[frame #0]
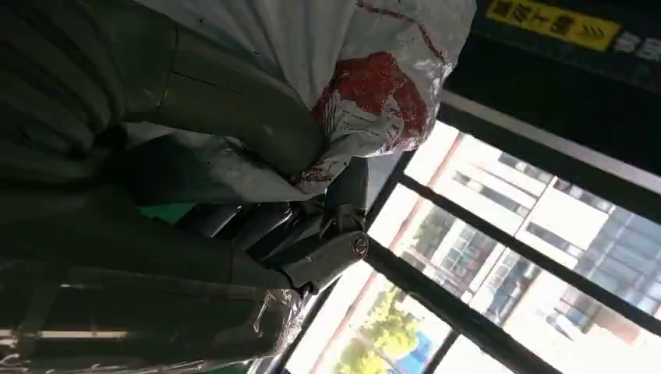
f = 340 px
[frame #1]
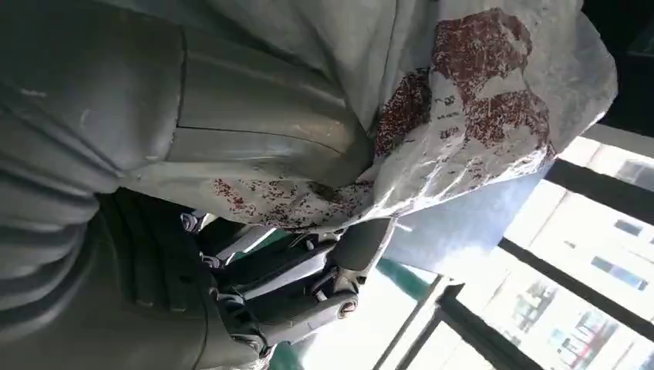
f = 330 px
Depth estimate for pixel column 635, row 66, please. 23.7cm.
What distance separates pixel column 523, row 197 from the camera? 59.2cm.
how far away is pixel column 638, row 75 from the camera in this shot 23.4cm.
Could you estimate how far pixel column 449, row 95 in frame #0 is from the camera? 30.8cm.
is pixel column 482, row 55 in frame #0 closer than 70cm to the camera Yes.
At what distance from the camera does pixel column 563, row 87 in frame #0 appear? 25.9cm.
